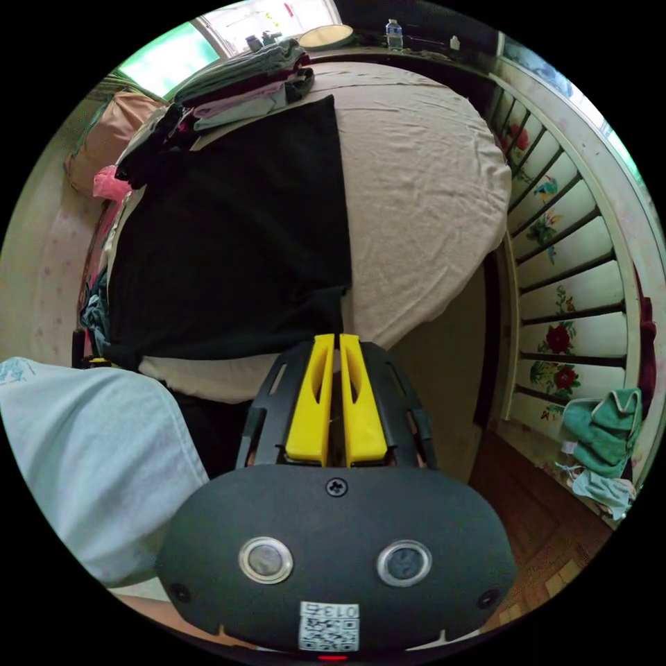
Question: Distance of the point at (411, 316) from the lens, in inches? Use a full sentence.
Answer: The camera is separated from the point at (411, 316) by 10in.

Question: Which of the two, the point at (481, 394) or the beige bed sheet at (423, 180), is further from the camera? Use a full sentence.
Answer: Of the point at (481, 394) and the beige bed sheet at (423, 180), the one farther from the camera is the point at (481, 394).

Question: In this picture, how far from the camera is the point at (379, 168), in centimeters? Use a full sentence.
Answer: From where the picture was taken, the point at (379, 168) is about 25cm away.

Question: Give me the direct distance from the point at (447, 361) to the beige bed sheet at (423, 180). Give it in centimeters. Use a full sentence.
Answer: The estimated distance from the beige bed sheet at (423, 180) to the point at (447, 361) is 106cm.

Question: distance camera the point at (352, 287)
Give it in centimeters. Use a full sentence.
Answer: From where the picture was taken, the point at (352, 287) is about 26cm away.

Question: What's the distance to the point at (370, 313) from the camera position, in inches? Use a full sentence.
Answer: In this image, the depth of the point at (370, 313) is roughly 10in.

